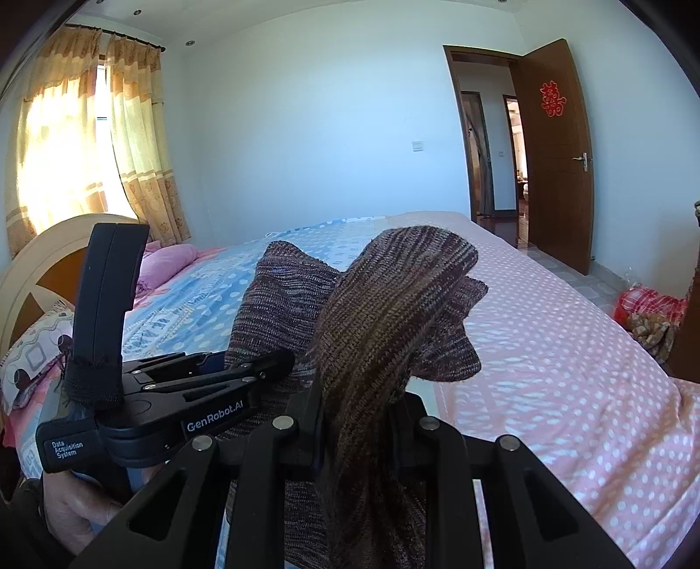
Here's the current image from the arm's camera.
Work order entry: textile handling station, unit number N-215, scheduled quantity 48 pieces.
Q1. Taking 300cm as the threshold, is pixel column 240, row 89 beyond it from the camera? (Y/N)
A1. N

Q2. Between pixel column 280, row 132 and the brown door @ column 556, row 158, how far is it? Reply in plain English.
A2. That's roughly 245cm.

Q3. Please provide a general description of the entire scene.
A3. The photo shows a bedroom with pale walls, in which a large bed with pink and blue patterned bedding occupies much of the view. Black gripper devices are in the foreground with a dark knitted textile, and a hand is visible at the lower left. Sunlit yellowish curtains hang at the left, and a brown door stands open at the right.

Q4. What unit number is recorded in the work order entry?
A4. Unit number N-215.

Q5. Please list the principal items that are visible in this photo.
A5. The visible items include a bed, patterned bedding, a pillow, curtains, a wall switch, a brown door with a red decoration, a knitted textile, black gripper devices and a hand.

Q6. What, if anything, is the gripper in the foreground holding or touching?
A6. The gripper is holding a brown, knitted-looking piece of fabric.

